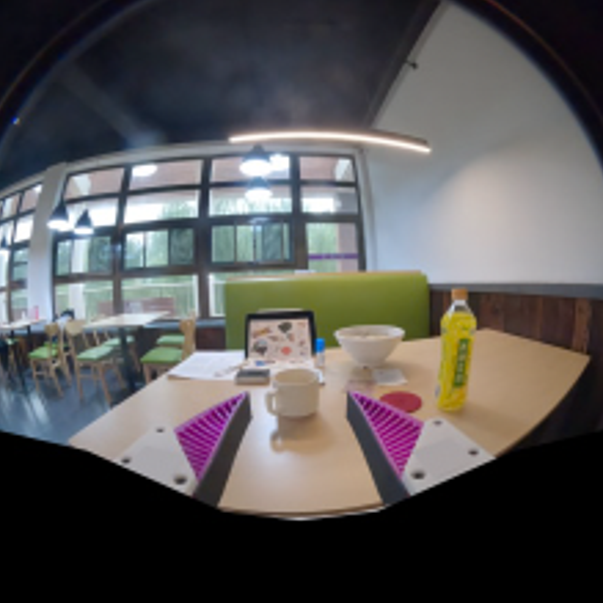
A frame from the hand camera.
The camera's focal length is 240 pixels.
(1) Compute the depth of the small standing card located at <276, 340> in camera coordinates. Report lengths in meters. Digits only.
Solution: 0.829
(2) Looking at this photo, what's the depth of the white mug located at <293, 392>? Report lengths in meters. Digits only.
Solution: 0.392
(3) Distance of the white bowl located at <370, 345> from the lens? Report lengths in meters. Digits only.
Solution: 0.593
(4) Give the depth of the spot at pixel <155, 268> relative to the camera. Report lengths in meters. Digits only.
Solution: 2.758
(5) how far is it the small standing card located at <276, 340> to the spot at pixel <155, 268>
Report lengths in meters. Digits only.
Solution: 2.737
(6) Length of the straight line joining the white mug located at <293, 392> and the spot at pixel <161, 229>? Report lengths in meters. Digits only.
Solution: 3.201
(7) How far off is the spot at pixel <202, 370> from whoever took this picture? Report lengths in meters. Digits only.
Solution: 0.655
